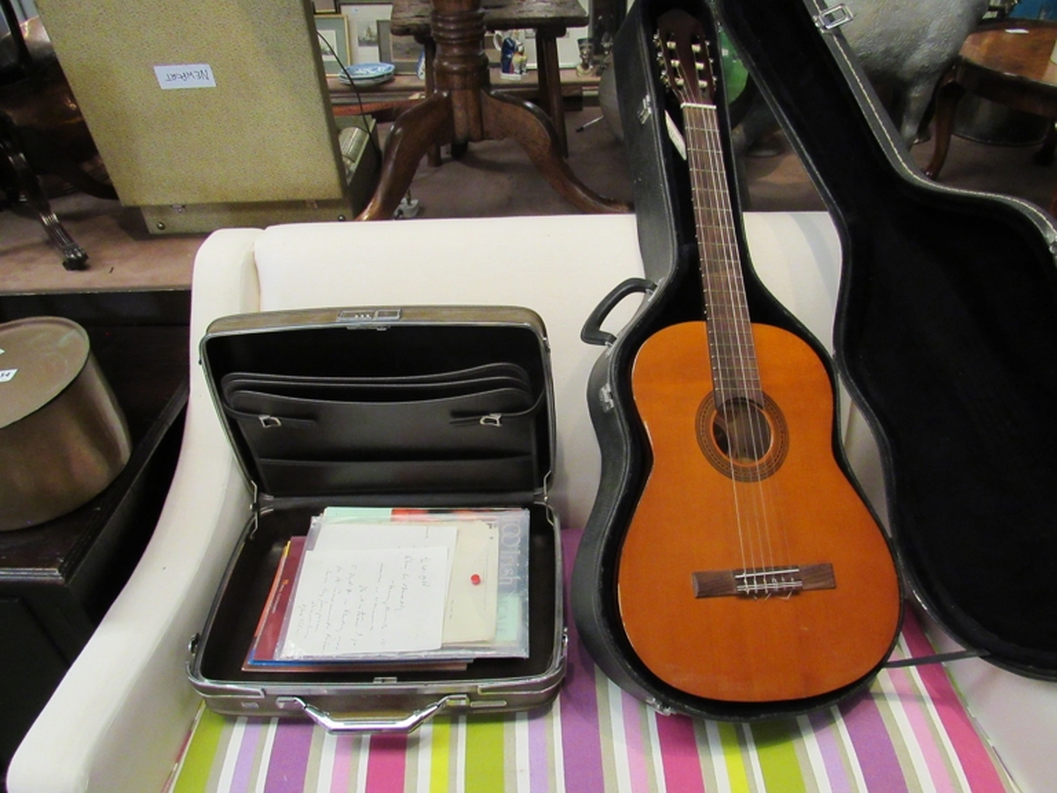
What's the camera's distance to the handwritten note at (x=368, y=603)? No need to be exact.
1098 mm
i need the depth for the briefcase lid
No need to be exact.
1094 mm
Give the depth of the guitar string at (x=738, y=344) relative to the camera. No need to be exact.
1128 mm
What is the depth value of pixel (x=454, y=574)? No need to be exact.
1134 mm
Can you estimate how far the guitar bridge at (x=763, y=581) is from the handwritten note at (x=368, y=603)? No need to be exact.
510 mm
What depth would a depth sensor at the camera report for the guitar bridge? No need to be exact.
1028 mm
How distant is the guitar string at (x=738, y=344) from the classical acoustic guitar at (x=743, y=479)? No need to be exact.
184 mm
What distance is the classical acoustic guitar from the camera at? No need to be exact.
1087 mm
